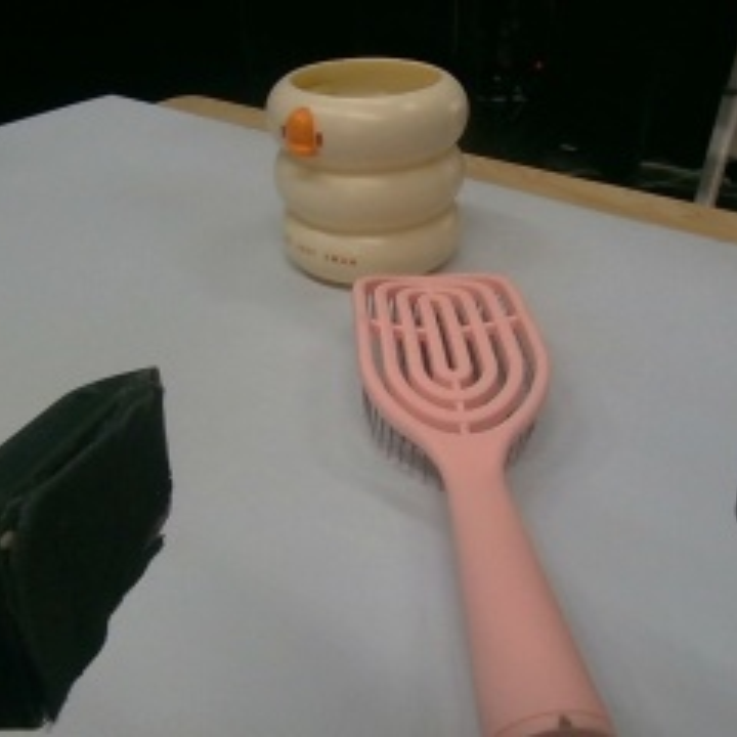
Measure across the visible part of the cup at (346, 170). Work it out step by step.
Physical span ≈ 9.4 cm
Opposite edges: (278, 180), (461, 155)
Span in pixels = √((461 − 278)² + (180 − 155)²) = 185 px
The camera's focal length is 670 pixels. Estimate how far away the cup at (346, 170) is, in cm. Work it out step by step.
Depth = focal length × physical span ÷ span in pixels = 670 × 9.4 ÷ 185 = 34.0 cm
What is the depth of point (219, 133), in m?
0.580
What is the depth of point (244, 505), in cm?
24.3
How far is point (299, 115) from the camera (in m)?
0.308
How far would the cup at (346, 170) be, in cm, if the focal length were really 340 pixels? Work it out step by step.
Depth = focal length × physical span ÷ span in pixels = 340 × 9.4 ÷ 185 = 17.3 cm
